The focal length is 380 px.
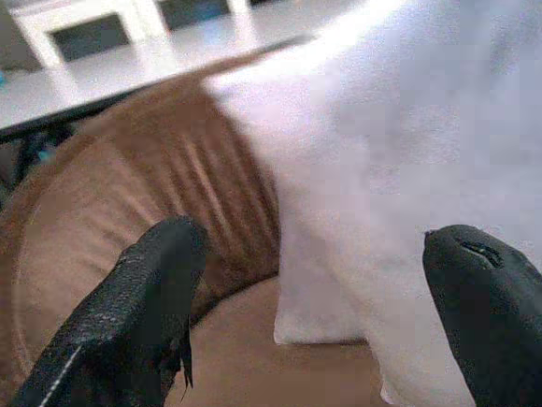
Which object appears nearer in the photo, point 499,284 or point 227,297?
point 499,284

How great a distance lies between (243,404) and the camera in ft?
1.713

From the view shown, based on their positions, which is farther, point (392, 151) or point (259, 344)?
point (259, 344)

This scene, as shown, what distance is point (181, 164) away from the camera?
0.642 meters

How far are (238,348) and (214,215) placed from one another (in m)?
0.221

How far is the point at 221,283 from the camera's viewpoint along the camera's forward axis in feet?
2.314

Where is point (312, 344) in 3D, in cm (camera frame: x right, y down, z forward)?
(6.4, 21.4, 57.5)

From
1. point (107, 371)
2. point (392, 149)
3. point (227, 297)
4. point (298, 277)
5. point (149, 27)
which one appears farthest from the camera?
point (149, 27)

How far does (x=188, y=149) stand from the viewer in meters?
0.646

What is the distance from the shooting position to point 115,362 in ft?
0.204

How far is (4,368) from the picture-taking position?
1.518 ft

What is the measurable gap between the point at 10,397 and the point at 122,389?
526 mm

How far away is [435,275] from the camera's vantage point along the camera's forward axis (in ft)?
0.311

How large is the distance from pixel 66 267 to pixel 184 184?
0.212 metres

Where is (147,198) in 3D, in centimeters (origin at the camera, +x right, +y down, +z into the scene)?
(-19.7, -0.7, 62.0)

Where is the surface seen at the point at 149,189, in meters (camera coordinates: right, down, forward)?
(-0.195, -0.023, 0.624)

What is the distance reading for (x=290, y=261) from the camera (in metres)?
0.554

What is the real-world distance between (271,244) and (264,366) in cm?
21.4

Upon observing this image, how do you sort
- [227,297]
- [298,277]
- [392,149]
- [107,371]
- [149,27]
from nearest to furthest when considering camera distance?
[107,371] < [392,149] < [298,277] < [227,297] < [149,27]

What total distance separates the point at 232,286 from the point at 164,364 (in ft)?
2.165

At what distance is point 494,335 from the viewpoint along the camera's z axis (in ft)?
0.232

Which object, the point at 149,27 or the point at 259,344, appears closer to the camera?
the point at 259,344
